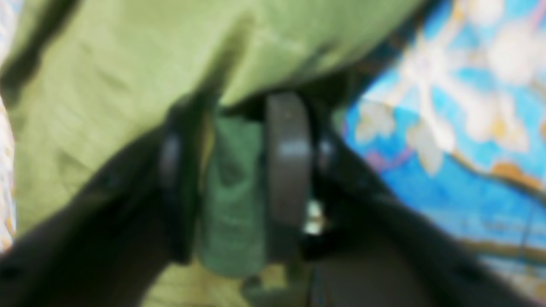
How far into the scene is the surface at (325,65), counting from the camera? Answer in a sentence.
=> In this image, the depth of the surface at (325,65) is roughly 10.9 cm.
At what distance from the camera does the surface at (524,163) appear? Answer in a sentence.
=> The photo places the surface at (524,163) at a depth of 10.5 cm.
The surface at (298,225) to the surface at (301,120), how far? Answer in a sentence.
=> The 3D distance between the surface at (298,225) and the surface at (301,120) comes to 2.5 cm.
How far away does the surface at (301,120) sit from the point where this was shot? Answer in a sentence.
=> The distance from the camera to the surface at (301,120) is 9.6 cm.
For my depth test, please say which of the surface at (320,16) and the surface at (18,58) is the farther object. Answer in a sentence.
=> Of the two, the surface at (320,16) and the surface at (18,58), the farther is the surface at (18,58).
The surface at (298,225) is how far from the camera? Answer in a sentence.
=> The range from the camera to the surface at (298,225) is 9.5 cm.
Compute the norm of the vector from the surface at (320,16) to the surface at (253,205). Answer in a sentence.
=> The distance separating the surface at (320,16) and the surface at (253,205) is roughly 5.1 cm.
